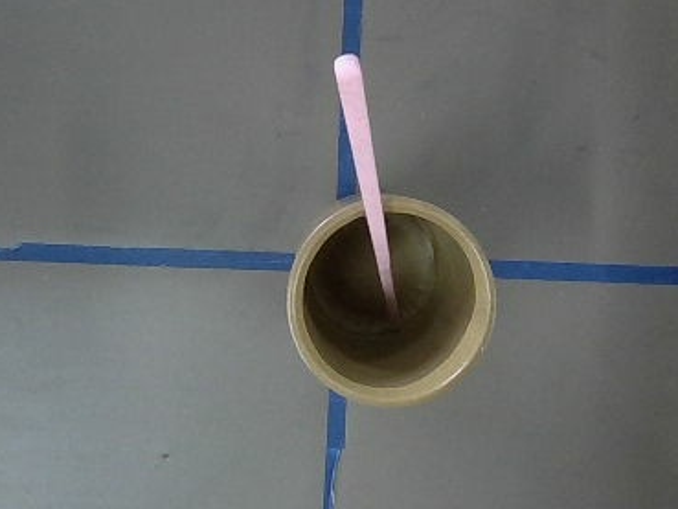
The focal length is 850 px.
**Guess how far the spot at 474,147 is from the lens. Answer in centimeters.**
45.1 cm.

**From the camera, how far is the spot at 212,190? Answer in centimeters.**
45.3 cm.

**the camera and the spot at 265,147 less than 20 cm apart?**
Nope.

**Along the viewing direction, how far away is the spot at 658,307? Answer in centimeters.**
46.0 cm.

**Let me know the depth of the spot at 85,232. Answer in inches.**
17.9 in.

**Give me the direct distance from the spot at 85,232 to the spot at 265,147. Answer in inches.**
4.2 in.

